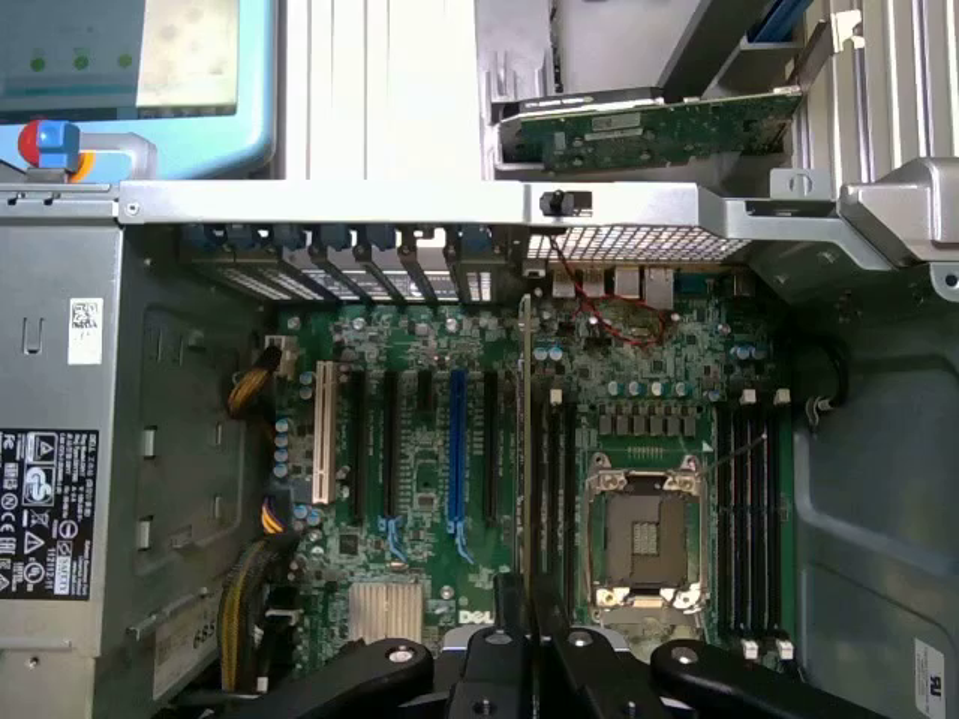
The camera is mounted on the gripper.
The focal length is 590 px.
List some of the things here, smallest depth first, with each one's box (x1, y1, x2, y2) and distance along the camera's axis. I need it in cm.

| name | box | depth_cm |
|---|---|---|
| green expansion card | [500, 87, 802, 172] | 33.4 |
| green expansion card | [273, 276, 794, 673] | 36.9 |

